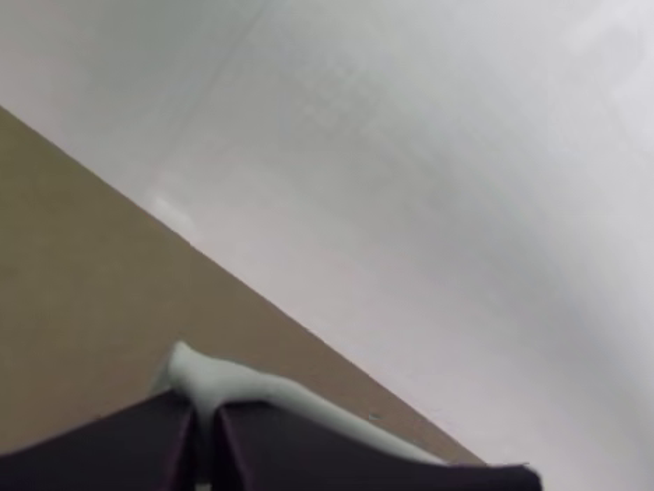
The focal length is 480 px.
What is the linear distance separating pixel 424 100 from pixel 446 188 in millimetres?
51

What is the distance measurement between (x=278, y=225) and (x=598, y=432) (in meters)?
0.344

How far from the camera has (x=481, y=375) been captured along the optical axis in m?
0.329

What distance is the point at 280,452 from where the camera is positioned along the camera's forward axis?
0.195 ft

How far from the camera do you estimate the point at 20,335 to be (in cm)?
16.8

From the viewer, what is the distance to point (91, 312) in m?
0.195

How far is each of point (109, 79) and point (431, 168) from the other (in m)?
0.179

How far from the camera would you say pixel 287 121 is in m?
0.241

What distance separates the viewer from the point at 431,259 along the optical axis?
0.285 m

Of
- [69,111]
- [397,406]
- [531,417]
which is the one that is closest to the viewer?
[69,111]

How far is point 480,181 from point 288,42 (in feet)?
0.386

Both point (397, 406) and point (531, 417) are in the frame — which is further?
point (531, 417)

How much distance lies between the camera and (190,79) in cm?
23.1

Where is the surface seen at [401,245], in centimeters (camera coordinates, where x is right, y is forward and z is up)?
(4.4, 28.2, 0.0)

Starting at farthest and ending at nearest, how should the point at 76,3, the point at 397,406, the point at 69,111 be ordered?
the point at 397,406 > the point at 69,111 > the point at 76,3

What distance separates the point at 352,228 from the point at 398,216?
2.9 centimetres

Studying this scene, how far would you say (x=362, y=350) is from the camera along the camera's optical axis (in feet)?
0.989

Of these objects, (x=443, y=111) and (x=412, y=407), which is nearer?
(x=443, y=111)

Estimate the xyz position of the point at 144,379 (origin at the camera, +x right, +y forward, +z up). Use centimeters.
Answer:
(-7.9, 19.7, -6.0)

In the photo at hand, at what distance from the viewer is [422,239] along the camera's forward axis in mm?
276

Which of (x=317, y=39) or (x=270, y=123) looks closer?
(x=317, y=39)

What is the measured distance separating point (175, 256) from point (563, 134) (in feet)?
0.682

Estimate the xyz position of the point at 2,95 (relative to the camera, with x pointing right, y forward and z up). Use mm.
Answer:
(-199, 245, 100)
